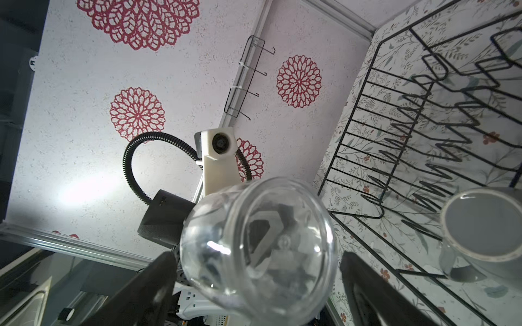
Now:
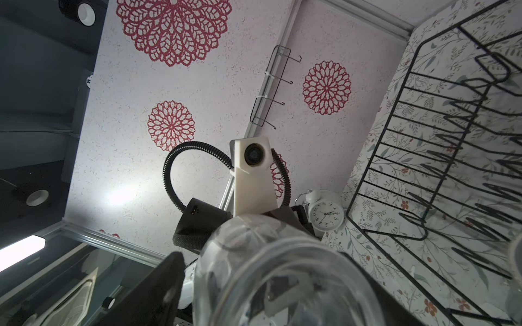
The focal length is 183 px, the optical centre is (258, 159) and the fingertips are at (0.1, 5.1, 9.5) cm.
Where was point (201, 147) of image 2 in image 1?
[163, 137]
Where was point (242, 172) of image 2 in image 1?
[210, 160]
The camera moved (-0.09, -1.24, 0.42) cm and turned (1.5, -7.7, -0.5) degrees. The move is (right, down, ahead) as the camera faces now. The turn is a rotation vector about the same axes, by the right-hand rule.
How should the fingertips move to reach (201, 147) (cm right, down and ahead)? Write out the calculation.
Same point in image 1: (163, 137)
Lens distortion: small, but non-square pixels can throw off triangulation
Depth ≈ 21.4 cm
Right of the camera = (x - centre x) * depth / focal length = (201 - 258) * 21.4 / 183 = -6.7 cm
Down from the camera = (y - centre y) * depth / focal length = (147 - 159) * 21.4 / 183 = -1.4 cm
From the fingertips = (right, down, depth) - fingertips = (-6.7, -1.4, 21.4) - (0.1, 5.1, 9.5) = (-6.8, -6.5, 11.9) cm
Between the fingers? no
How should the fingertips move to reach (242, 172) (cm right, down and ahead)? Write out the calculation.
Same point in image 1: (210, 160)
Lens distortion: small
Without the rotation = (210, 160) rotated by (-1.5, 7.7, 0.5) degrees = (235, 164)
Disparity in y = 164 - 172 = -8 px, too small to triangulate
Depth ≈ 16.3 cm
Right of the camera = (x - centre x) * depth / focal length = (242 - 258) * 16.3 / 183 = -1.4 cm
Down from the camera = (y - centre y) * depth / focal length = (172 - 159) * 16.3 / 183 = 1.2 cm
From the fingertips = (right, down, depth) - fingertips = (-1.4, 1.2, 16.3) - (0.1, 5.1, 9.5) = (-1.5, -3.9, 6.8) cm
Between the fingers? no
